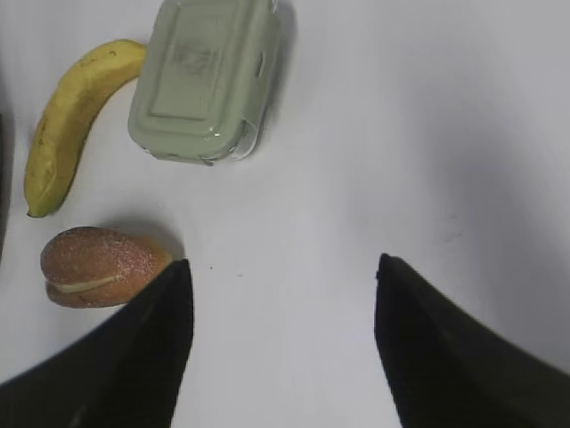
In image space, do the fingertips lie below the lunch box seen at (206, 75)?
yes
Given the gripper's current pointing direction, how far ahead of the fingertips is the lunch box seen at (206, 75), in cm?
22.6cm
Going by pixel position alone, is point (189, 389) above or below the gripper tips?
below
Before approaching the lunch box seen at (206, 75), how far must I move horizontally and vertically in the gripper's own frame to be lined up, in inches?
2.0in to the left, 0.9in up
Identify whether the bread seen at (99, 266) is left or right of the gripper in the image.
left
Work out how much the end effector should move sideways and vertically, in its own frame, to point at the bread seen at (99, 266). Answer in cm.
13.0cm to the left, 10.4cm down
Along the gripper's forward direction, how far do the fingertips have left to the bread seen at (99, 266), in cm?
17.4cm
